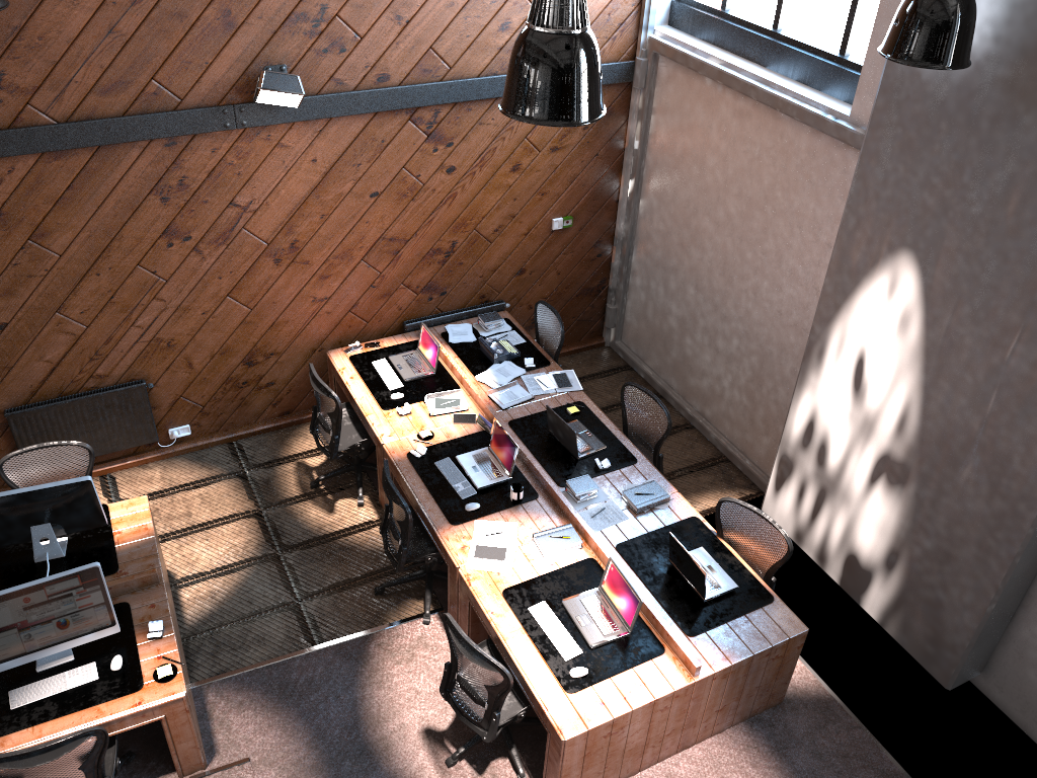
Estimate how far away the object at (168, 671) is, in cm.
503.5
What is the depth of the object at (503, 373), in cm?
754.1
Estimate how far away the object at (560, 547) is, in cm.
594.1
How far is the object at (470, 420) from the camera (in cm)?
695.8
